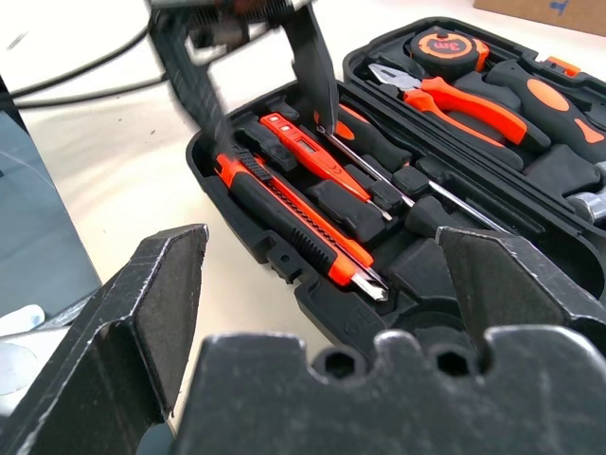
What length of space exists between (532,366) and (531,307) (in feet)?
0.074

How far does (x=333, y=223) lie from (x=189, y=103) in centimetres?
10.4

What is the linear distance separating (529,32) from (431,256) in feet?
1.103

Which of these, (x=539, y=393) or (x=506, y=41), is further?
(x=506, y=41)

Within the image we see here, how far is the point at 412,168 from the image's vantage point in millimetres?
247

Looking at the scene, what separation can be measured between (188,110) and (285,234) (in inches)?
3.32

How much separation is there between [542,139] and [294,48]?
17.7cm

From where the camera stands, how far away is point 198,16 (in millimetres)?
190

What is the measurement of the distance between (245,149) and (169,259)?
20.9cm

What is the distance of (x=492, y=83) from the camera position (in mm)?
299

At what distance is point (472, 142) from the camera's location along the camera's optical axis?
0.253 m

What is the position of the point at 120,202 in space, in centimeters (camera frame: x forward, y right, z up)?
(26.4, -12.7, 1.6)

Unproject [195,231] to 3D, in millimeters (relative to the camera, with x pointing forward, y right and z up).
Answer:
(95, -27, -2)

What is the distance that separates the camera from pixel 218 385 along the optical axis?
0.046 meters

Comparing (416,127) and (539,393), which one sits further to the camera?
(416,127)

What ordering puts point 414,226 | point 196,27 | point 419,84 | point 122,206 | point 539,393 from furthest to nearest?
point 419,84, point 122,206, point 414,226, point 196,27, point 539,393

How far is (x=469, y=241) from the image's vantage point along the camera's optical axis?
8.7 centimetres

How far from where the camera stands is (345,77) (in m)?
0.305

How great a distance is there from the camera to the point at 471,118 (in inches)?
11.09

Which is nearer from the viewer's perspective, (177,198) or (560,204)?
(560,204)

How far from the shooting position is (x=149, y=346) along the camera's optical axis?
6.4cm

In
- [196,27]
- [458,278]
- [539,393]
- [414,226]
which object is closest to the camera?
[539,393]

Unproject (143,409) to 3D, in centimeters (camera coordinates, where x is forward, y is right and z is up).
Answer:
(6.7, -2.8, -3.3)
